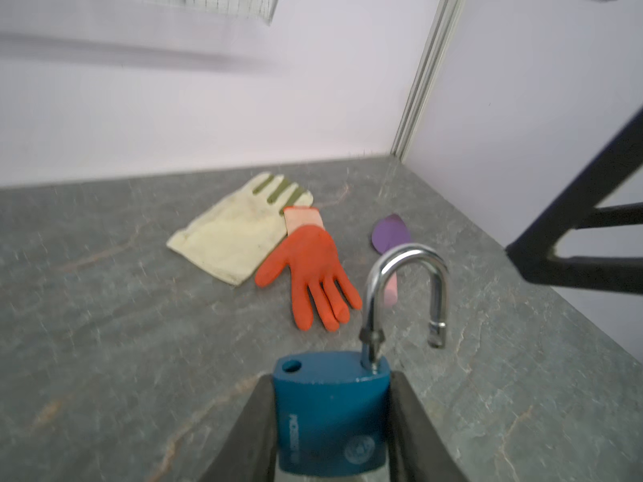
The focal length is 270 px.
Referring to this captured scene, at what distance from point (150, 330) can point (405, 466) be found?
1.058 feet

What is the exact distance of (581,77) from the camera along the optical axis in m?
0.429

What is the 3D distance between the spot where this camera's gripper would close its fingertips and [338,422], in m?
0.016

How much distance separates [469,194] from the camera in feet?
2.019

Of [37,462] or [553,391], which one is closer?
[37,462]

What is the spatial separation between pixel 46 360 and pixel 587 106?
0.786m

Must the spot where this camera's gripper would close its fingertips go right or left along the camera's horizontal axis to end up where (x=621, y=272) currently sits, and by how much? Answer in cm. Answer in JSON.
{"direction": "right", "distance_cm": 9.3}

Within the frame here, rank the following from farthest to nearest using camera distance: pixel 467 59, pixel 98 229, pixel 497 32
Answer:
pixel 467 59
pixel 497 32
pixel 98 229

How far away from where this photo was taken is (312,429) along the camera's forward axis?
0.080 metres

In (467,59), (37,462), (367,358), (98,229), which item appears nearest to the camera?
(367,358)

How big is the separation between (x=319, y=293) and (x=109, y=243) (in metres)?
0.302

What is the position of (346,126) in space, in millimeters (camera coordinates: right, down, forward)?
(65, -273, 685)

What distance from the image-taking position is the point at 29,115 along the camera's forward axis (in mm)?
414

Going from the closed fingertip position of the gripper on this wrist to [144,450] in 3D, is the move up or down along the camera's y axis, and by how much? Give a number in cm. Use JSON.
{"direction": "down", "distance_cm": 11.8}

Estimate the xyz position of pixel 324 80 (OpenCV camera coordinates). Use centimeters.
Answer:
(0.8, -33.1, 59.1)

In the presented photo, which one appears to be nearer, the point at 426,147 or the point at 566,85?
the point at 566,85

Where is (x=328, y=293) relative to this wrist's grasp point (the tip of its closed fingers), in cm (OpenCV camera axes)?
(0.9, 1.5, 26.7)

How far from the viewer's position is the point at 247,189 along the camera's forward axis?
0.512 meters

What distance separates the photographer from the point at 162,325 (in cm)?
31.4

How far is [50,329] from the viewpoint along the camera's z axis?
0.293 metres

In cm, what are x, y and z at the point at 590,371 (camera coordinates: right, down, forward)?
(36.8, 16.7, 36.6)

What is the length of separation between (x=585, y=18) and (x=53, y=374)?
0.822m

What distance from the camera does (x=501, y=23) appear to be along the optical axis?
51.3cm

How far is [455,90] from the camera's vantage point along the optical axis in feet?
2.007

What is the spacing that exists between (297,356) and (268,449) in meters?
0.026

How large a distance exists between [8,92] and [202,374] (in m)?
0.473

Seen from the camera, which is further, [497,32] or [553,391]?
[497,32]
